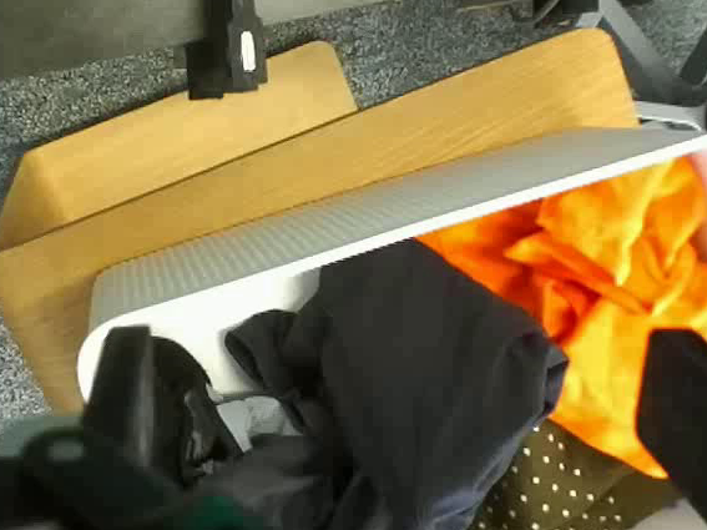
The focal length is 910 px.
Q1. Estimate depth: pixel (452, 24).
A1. Around 1.38 metres.

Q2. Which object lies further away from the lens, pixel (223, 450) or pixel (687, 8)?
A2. Pixel (687, 8).

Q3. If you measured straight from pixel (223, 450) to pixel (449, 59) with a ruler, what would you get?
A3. Around 0.96 metres.

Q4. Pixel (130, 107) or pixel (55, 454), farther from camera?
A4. Pixel (130, 107).

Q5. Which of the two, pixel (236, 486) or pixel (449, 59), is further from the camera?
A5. Pixel (449, 59).

